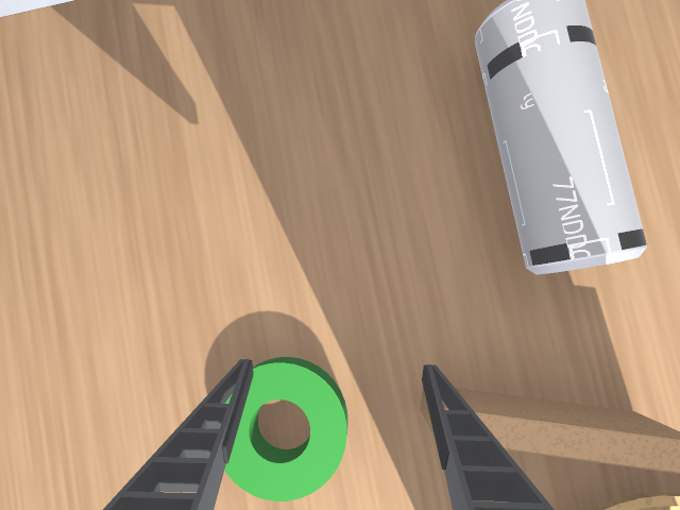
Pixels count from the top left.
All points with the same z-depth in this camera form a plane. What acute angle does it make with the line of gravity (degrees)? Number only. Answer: 85
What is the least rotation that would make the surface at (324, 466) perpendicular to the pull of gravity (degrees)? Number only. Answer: 0
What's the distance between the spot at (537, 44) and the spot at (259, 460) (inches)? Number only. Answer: 10
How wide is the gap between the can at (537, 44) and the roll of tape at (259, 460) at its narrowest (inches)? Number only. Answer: 5
